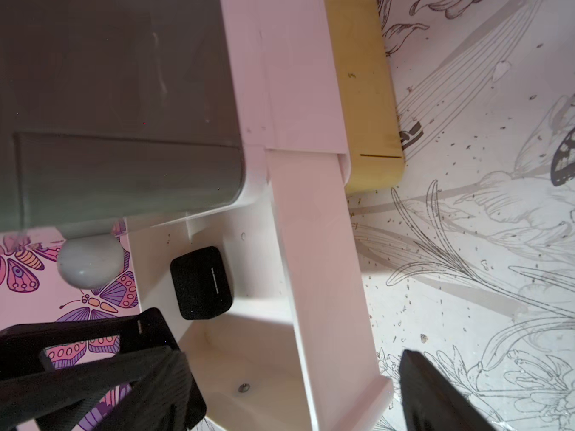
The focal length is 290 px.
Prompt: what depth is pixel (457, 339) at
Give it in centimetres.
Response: About 19.7 cm.

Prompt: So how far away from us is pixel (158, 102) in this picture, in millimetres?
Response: About 83 mm.

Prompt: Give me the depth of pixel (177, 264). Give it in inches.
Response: About 10.1 in.

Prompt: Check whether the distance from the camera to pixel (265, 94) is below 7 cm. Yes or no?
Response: No.

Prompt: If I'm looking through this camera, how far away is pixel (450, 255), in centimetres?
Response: About 19.4 cm.

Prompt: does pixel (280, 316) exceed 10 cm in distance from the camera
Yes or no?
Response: Yes.

